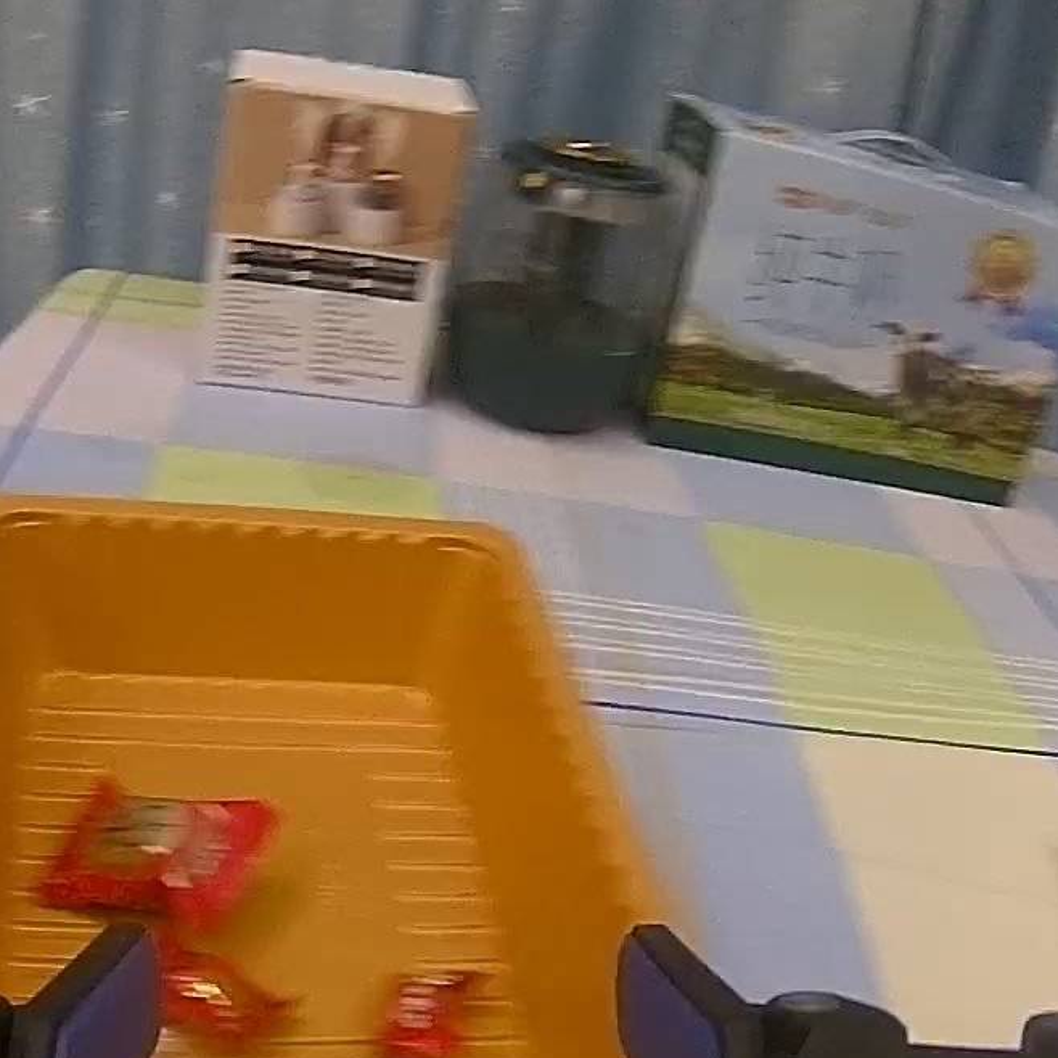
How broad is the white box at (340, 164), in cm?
13.4
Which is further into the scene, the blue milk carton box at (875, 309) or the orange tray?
blue milk carton box
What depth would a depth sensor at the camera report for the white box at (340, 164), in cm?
62.5
